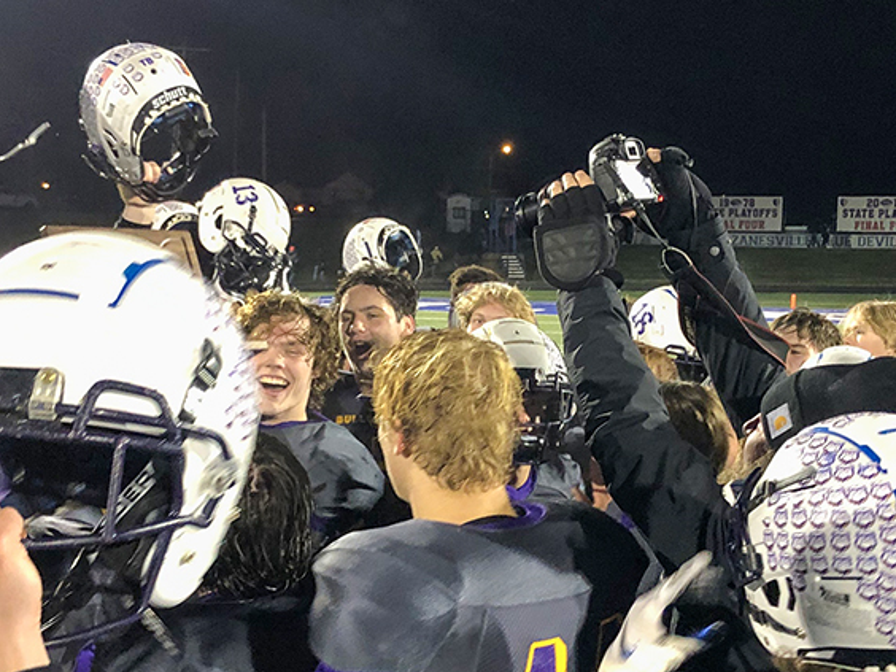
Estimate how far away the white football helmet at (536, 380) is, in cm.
330.3
